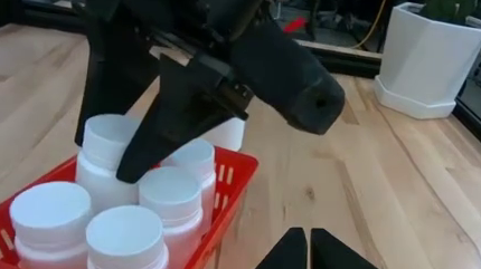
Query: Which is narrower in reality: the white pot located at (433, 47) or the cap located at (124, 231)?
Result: The cap
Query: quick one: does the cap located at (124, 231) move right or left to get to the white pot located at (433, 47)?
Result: Right
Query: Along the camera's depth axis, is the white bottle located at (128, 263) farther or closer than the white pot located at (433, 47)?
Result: Closer
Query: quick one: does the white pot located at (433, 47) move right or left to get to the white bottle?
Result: Left
